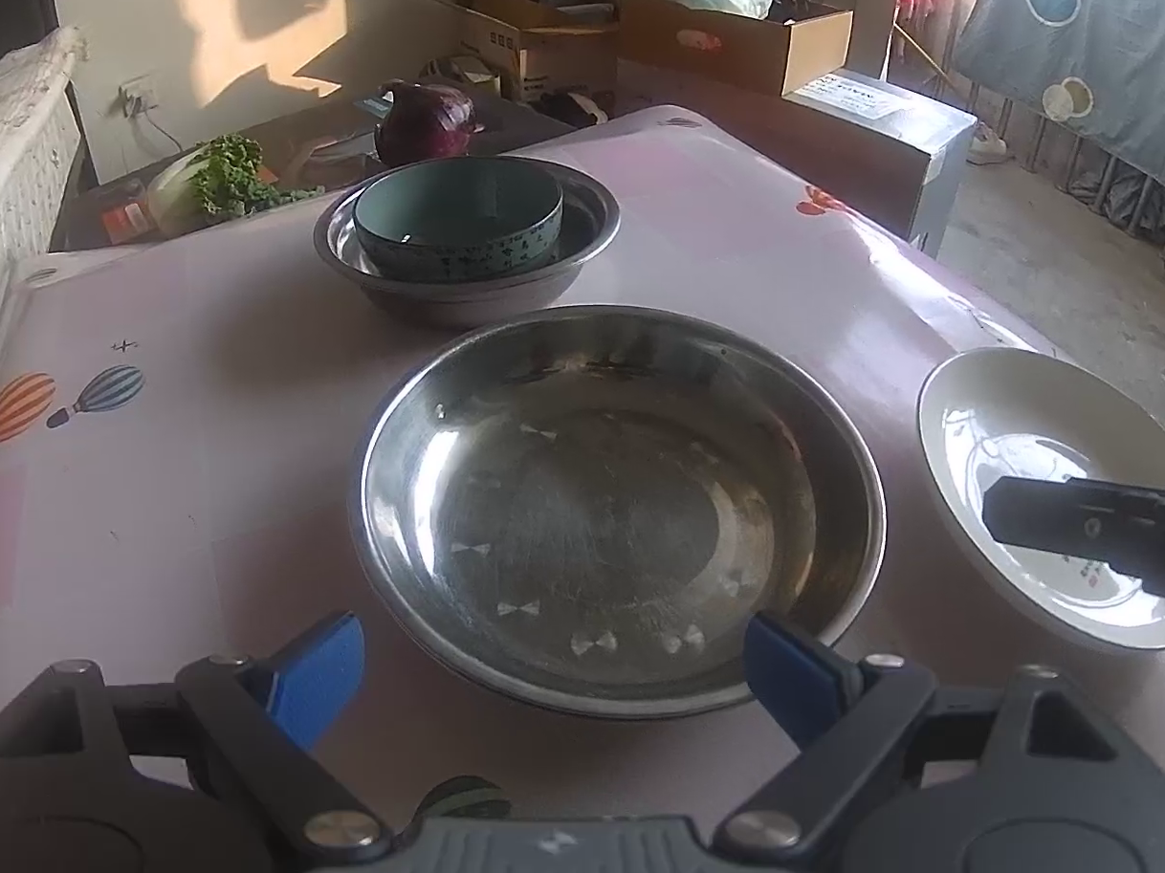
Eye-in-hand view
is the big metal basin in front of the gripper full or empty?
empty
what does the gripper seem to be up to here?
handling bowls on a table
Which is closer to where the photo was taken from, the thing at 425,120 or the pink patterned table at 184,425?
pink patterned table
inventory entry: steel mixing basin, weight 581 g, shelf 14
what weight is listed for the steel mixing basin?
581 g
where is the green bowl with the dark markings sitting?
it's sitting inside the smaller metal bowl at the back of the table.
